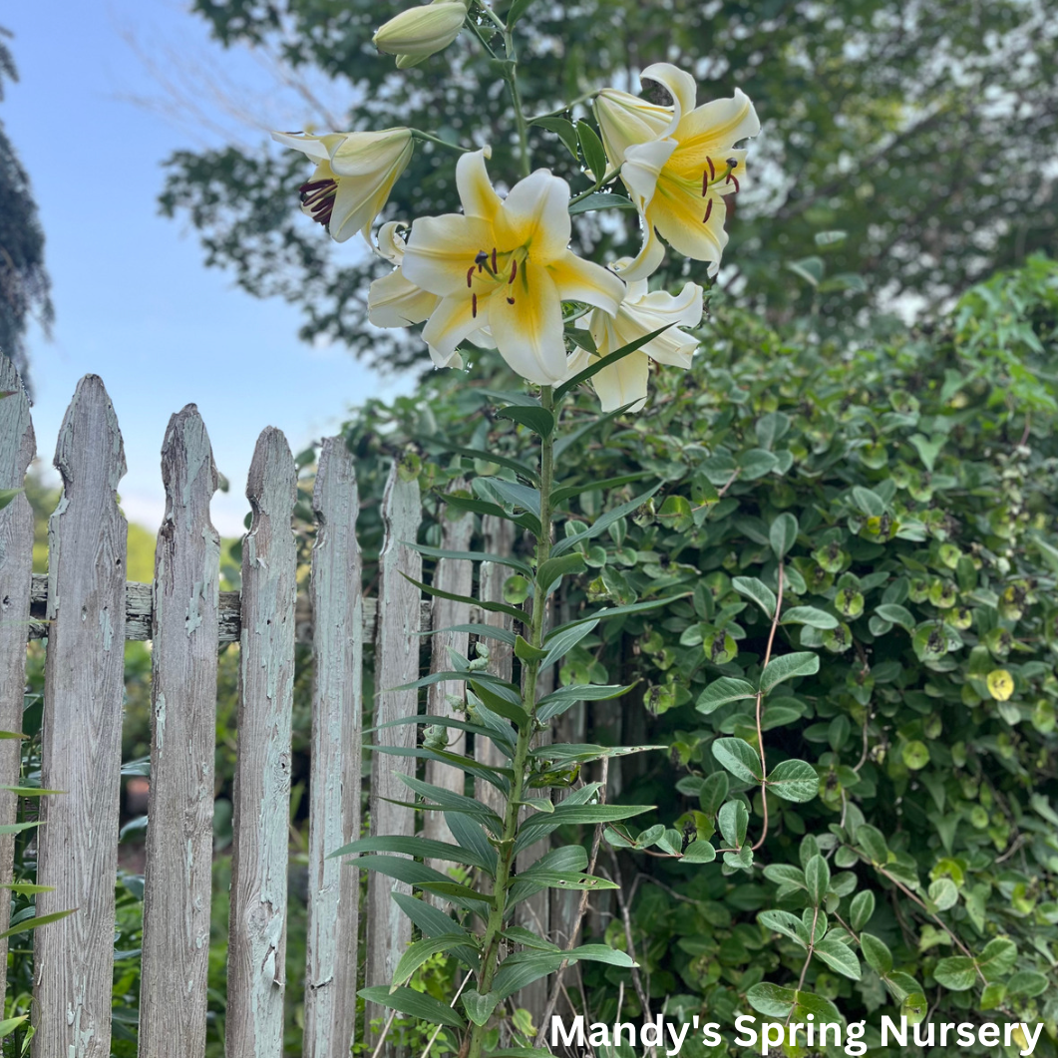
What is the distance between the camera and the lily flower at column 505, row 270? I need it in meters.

~1.067 meters

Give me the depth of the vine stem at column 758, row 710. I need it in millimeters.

~1454 millimeters

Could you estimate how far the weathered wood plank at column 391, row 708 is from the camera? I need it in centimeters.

~161.0 centimeters

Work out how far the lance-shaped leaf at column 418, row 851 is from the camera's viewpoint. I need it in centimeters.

~116.8 centimeters

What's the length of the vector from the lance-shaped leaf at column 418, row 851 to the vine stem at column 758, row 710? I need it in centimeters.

~47.8 centimeters

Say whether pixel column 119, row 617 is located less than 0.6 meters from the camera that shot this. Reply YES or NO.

NO

